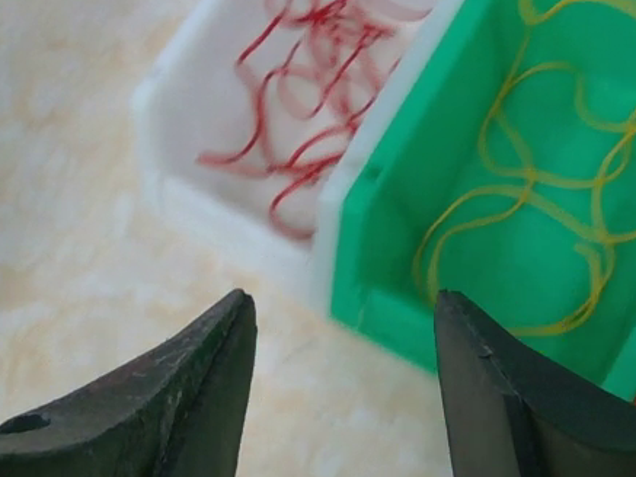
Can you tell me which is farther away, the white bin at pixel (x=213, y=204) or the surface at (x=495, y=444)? The white bin at pixel (x=213, y=204)
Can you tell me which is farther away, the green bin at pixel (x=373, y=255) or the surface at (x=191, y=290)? The surface at (x=191, y=290)
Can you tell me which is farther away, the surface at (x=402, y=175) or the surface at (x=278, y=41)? The surface at (x=278, y=41)
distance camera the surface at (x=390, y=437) 29 cm
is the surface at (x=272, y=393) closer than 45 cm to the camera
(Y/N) Y
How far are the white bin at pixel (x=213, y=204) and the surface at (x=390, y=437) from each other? 13 cm
